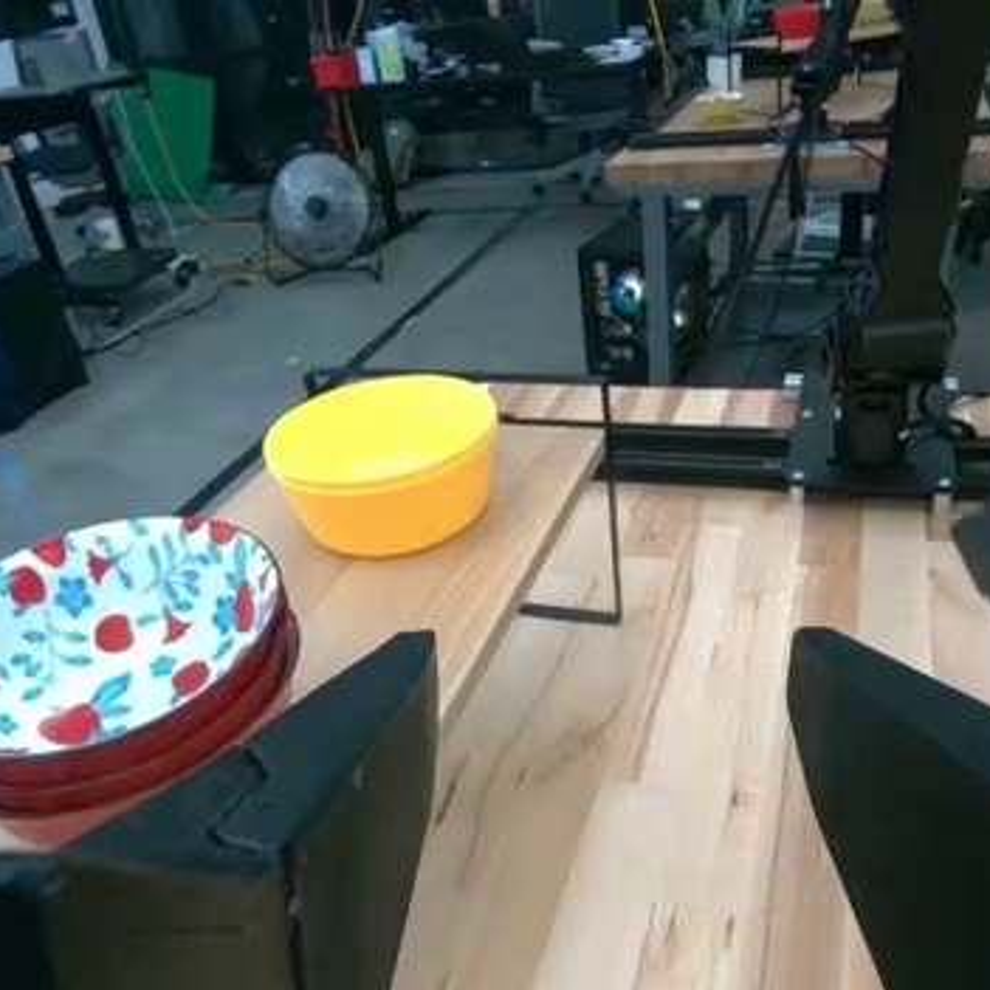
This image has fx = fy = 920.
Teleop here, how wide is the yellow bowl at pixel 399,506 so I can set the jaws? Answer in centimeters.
10.1 centimeters.
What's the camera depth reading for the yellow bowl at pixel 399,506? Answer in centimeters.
43.0 centimeters.
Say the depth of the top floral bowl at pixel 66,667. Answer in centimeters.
33.5 centimeters.
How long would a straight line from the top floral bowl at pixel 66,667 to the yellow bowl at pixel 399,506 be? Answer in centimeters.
15.6 centimeters.
